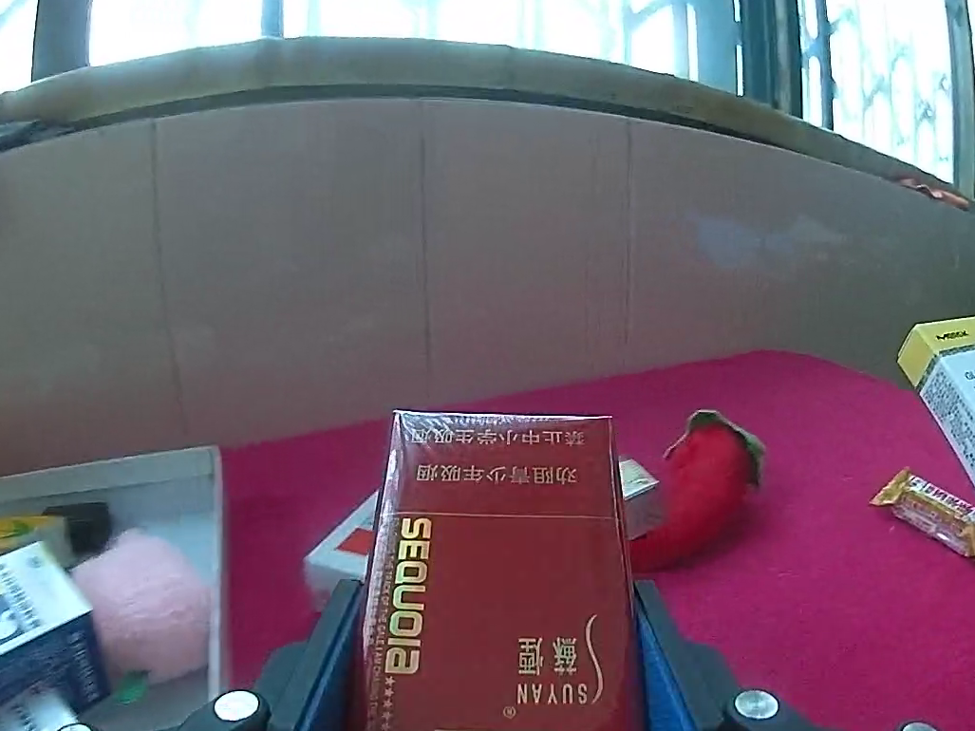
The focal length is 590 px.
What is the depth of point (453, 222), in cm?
42.6
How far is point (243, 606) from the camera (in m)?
0.25
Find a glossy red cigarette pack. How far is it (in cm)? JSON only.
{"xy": [500, 665], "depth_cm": 9.6}
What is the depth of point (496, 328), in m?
0.47
